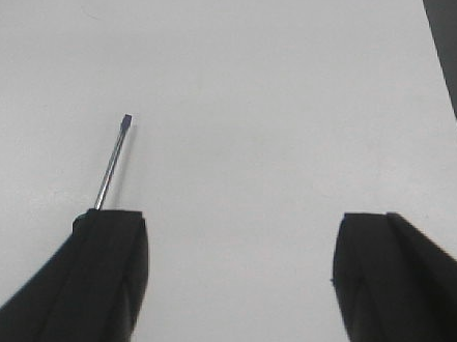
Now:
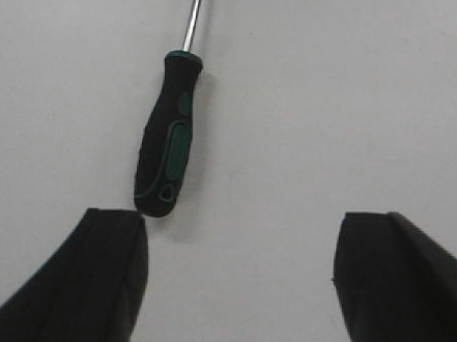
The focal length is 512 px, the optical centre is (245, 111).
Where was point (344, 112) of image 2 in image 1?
[242, 266]
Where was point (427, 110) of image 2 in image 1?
[315, 261]
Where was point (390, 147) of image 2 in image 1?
[284, 298]
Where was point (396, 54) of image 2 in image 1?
[286, 213]
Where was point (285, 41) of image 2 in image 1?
[189, 204]
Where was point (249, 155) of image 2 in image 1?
[151, 314]
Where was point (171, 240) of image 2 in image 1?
out of view
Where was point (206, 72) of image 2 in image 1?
hidden
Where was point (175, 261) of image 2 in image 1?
out of view
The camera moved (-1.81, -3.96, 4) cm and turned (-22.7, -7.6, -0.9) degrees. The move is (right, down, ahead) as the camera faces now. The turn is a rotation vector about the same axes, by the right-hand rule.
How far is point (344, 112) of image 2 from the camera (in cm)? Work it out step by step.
Match in image 1: (242, 266)
Lens distortion: small
Corrected for the turn = (242, 266) rotated by (22.7, 7.6, 0.9) degrees = (309, 59)
Shift in y = 59 - 112 = -53 px
Pixels from centre = 59 - 111 = -52 px
Depth = (focal length * move down - pixels from centre * move ahead) / shift = (512 * (-3.96) - (-52) * 4) / (-53) = (-2027.52 - (-208)) / (-53) = -1819.52 / (-53) = 34.3 cm
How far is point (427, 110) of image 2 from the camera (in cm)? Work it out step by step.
Match in image 1: (315, 261)
Lens distortion: small
Corrected for the turn = (315, 261) rotated by (22.7, 7.6, 0.9) degrees = (382, 56)
Shift in y = 56 - 110 = -54 px
Pixels from centre = 56 - 111 = -55 px
Depth = (focal length * move down - pixels from centre * move ahead) / shift = (512 * (-3.96) - (-55) * 4) / (-54) = (-2027.52 - (-220)) / (-54) = -1807.52 / (-54) = 33.5 cm
